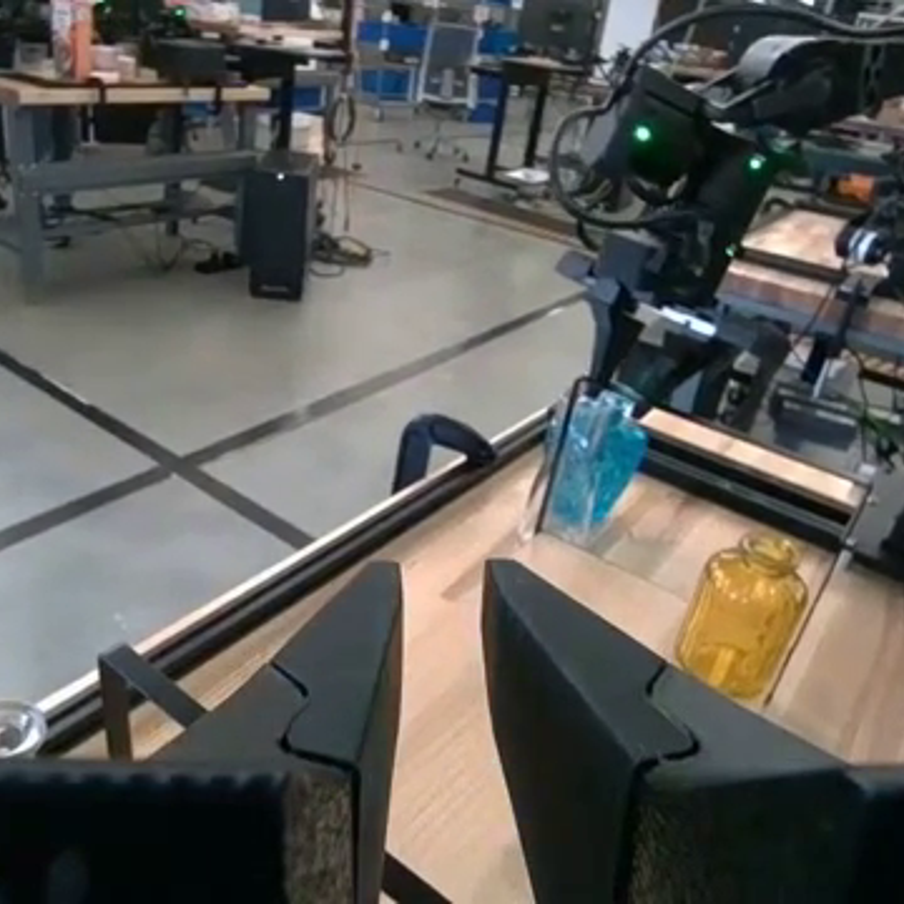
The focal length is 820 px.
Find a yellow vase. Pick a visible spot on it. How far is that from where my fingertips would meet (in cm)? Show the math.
Where the fingertips would meet: pixel (452, 601), depth ~ 11.0 cm
Yellow vase: pixel (749, 606), depth ~ 49.6 cm
Forward = object depth - fingertip depth = 49.6 - 11.0 = 38.6 cm
Right of the fingertips ~ 21.8 cm
Down from the fingertips ~ 7.1 cm
Distance = sqrt(forward**2 + right**2 + down**2) = sqrt(38.6**2 + 21.8**2 + 7.1**2) = 44.9 cm
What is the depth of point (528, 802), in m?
0.084
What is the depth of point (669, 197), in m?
0.586
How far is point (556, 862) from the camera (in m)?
0.077
